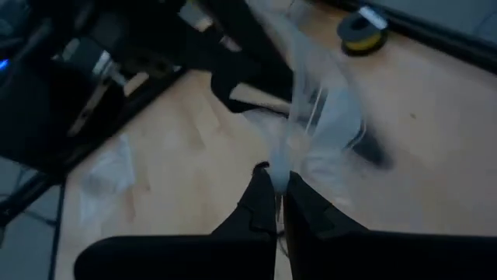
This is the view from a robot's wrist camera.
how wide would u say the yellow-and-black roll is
around 6.9 cm
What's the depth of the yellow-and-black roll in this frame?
around 35.6 cm
